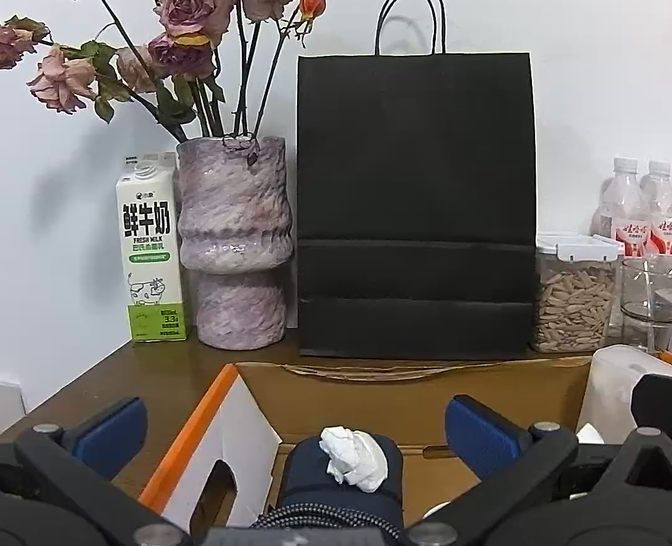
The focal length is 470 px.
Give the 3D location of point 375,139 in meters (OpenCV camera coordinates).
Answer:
(0.043, -0.141, 0.483)

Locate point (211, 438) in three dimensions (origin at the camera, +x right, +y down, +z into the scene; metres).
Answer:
(-0.067, 0.090, 0.238)

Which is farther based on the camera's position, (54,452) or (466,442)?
(466,442)

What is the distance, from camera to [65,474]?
0.069 m

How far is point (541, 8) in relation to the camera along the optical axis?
20.45 inches

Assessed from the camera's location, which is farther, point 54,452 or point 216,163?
point 216,163

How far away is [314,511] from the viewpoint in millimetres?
202

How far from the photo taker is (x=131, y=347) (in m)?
0.547

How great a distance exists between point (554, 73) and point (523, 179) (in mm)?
209

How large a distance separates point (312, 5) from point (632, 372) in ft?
1.220

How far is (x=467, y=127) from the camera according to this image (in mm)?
463

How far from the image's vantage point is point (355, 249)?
19.76 inches

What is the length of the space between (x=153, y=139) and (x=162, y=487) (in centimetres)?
55.7

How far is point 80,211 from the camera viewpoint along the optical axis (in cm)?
65.4

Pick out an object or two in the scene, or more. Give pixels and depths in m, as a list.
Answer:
- crumpled white tissue wad (355, 457): 0.233 m
- dark navy cylindrical pouch (339, 491): 0.234 m

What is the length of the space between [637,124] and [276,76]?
0.505 m

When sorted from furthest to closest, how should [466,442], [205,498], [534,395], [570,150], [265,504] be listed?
[570,150] > [534,395] > [265,504] > [205,498] > [466,442]

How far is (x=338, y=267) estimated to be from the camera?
0.507 meters
